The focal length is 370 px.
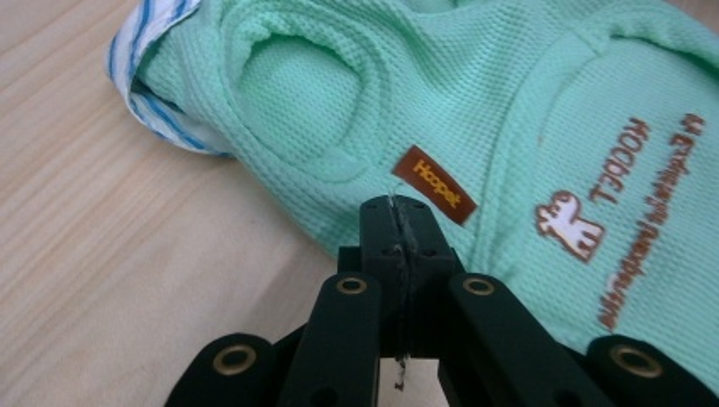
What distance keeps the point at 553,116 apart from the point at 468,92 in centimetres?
3.4

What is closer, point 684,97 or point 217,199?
point 217,199

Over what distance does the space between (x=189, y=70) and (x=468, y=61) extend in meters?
0.10

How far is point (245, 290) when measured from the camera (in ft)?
0.40

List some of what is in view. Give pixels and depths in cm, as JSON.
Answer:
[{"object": "orange Hoopet label", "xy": [438, 183], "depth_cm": 11.5}]

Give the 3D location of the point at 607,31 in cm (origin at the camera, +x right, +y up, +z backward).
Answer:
(10.9, 7.5, -15.9)

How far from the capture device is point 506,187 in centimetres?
11.7

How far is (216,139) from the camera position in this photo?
112mm

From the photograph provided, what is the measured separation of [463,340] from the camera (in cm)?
6.4

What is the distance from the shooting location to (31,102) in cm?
14.2

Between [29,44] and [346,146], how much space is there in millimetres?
144

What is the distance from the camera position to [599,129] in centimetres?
14.4

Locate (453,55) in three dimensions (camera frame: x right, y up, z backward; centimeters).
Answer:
(3.5, 5.4, -13.3)

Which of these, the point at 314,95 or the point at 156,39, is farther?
the point at 314,95

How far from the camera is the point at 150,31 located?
0.10m

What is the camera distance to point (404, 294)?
7.6 centimetres

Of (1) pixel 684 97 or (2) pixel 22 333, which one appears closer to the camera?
(2) pixel 22 333

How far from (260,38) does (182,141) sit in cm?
4.5
